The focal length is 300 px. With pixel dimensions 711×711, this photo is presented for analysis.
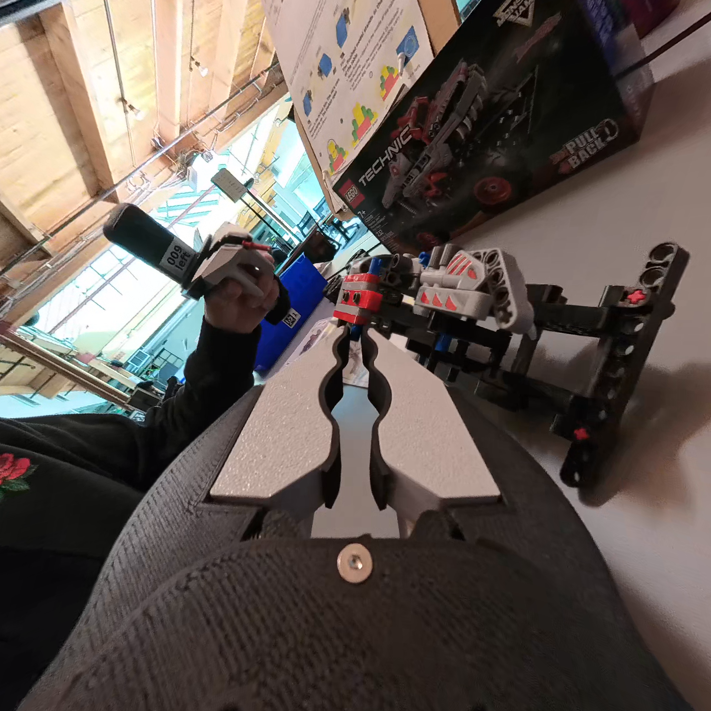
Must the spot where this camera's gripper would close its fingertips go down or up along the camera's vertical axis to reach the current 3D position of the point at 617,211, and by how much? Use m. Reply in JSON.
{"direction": "up", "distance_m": 0.076}

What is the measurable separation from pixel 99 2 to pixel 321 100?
4.255 m

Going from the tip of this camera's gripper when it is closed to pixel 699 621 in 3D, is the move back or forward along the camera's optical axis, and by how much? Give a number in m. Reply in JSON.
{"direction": "back", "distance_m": 0.077}

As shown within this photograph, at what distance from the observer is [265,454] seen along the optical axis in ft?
0.237

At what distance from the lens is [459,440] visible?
76 millimetres

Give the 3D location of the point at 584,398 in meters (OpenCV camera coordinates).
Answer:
(0.081, 0.015, 0.106)

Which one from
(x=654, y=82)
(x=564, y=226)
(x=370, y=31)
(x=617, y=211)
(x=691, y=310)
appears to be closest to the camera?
(x=691, y=310)

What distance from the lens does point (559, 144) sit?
0.237 meters

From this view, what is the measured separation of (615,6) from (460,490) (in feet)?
1.136

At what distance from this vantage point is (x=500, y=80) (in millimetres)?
223

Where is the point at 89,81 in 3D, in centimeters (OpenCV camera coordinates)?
(-254.1, -261.9, 285.3)

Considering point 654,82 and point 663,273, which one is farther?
point 654,82

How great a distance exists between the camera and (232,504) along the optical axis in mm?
62

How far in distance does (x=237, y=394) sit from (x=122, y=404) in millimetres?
4857

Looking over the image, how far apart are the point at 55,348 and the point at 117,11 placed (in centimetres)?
432.1

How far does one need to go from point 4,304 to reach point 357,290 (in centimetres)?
574.0

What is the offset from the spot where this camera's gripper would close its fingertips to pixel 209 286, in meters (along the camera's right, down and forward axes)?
(-0.151, -0.057, 0.154)

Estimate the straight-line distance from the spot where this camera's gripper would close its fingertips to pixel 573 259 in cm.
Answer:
15.0

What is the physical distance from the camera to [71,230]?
4262mm

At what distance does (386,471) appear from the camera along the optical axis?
70 millimetres

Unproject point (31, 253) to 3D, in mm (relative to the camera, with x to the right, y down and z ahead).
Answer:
(-3871, -1223, 3562)

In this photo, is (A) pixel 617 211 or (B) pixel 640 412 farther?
(A) pixel 617 211

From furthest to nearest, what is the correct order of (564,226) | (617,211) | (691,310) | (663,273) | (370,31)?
(370,31) > (564,226) > (617,211) > (691,310) > (663,273)

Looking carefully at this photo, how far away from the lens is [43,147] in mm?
3234

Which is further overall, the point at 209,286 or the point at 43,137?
the point at 43,137

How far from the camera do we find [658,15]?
305 millimetres
